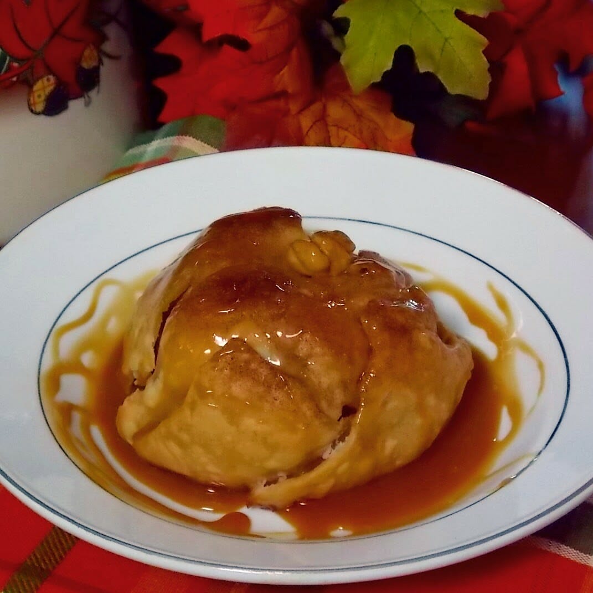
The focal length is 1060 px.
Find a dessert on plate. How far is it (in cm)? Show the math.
Pixel: (285, 361)
Endpoints: (125, 356), (469, 370)
Span in pixels = √((469 − 125)² + (370 − 356)²) = 344 px
Actual span ≈ 10.9 cm
Distance from the camera = focal length × actual span ÷ span in pixels = 1060 × 10.9 ÷ 344 = 33.6 cm
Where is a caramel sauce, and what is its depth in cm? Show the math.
Pixel: (309, 515)
Endpoints: (49, 419), (508, 441)
Span in pixels = √((508 − 49)² + (441 − 419)²) = 460 px
Actual span ≈ 15.0 cm
Distance from the camera = focal length × actual span ÷ span in pixels = 1060 × 15.0 ÷ 460 = 34.6 cm
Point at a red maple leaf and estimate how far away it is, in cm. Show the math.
Pixel: (228, 76)
Endpoints: (154, 82), (309, 72)
Span in pixels = √((309 − 154)² + (82 − 72)²) = 155 px
Actual span ≈ 6.8 cm
Distance from the camera = focal length × actual span ÷ span in pixels = 1060 × 6.8 ÷ 155 = 46.5 cm
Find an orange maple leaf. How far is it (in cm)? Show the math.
Pixel: (324, 121)
Endpoints: (227, 123), (409, 123)
Span in pixels = 409 − 227 = 182 px
Actual span ≈ 7.9 cm
Distance from the camera = focal length × actual span ÷ span in pixels = 1060 × 7.9 ÷ 182 = 46.0 cm
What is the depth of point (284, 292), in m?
0.338
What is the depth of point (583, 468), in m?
0.308
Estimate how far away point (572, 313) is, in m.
0.356
